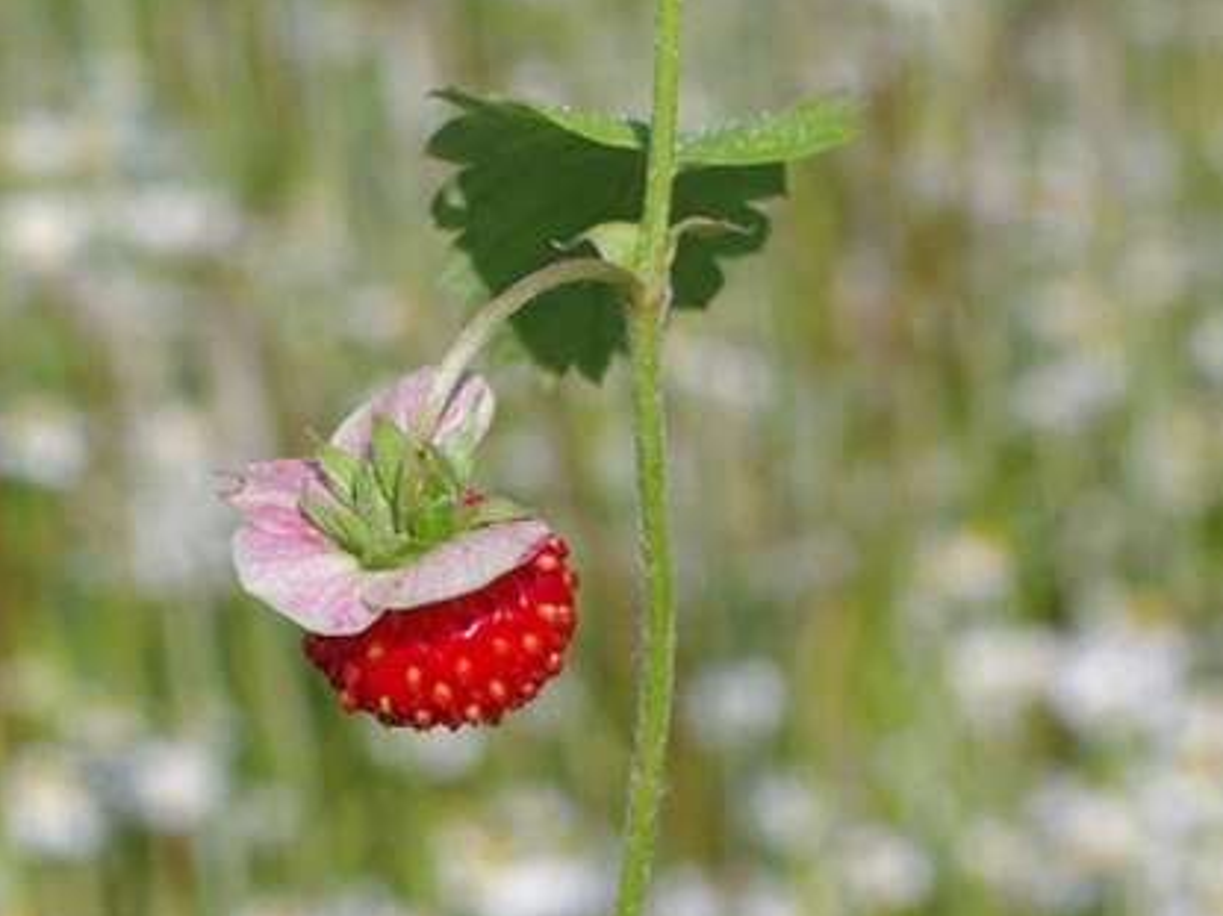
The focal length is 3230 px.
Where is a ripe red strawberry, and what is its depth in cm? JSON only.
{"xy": [458, 649], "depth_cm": 14.8}
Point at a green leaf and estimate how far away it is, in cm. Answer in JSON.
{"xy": [573, 198], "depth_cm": 15.1}
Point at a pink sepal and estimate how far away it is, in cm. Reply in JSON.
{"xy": [331, 569], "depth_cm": 14.3}
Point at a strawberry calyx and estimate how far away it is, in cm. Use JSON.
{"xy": [399, 496], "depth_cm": 14.1}
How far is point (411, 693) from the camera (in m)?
0.15
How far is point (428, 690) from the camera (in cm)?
14.8
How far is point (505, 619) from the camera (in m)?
0.15
